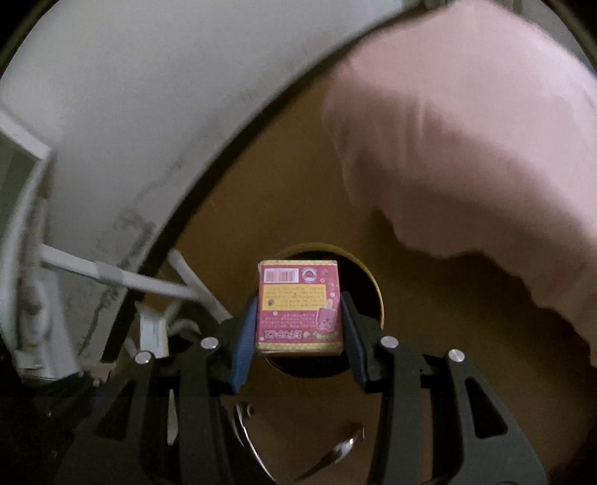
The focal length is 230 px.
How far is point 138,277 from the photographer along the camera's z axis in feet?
1.454

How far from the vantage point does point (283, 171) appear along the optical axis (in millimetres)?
763

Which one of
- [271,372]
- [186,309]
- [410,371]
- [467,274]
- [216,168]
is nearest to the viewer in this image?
[410,371]

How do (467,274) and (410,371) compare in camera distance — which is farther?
(467,274)

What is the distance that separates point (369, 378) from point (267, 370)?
602 mm

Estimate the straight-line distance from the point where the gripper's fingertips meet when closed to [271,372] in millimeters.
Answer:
545

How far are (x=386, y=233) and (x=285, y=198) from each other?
13.09 inches

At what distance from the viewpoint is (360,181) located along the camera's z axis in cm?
39.0

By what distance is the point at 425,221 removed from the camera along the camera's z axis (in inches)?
12.24

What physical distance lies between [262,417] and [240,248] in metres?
0.533

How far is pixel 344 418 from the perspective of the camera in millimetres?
472

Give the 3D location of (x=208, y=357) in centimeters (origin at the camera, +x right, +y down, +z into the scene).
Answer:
(-3.1, 3.9, 6.8)

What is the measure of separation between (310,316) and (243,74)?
86.2 centimetres

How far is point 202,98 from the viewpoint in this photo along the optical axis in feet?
1.938

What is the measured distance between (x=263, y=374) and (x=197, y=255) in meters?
0.458

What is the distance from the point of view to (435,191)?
10.07 inches

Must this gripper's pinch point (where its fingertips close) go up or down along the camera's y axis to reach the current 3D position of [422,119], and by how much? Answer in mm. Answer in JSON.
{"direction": "up", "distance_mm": 205}

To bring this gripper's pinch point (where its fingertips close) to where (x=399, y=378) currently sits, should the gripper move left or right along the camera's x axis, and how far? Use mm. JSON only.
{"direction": "right", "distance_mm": 29}

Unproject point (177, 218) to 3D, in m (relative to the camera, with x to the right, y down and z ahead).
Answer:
(-0.460, -0.099, 0.778)

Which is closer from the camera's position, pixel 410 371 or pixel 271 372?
pixel 410 371

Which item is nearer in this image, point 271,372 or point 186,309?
point 271,372

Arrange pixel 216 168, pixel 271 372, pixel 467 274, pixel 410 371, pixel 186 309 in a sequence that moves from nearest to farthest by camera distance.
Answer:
pixel 410 371
pixel 467 274
pixel 271 372
pixel 186 309
pixel 216 168

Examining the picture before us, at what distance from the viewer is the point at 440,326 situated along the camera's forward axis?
0.478m

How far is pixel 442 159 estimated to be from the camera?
9.25 inches

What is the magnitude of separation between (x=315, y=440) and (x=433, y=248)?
58.5 centimetres

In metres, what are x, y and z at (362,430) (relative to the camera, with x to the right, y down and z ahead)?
(0.164, 0.486, 0.442)

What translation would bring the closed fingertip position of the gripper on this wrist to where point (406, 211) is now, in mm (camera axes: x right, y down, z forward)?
(166, -89, 200)
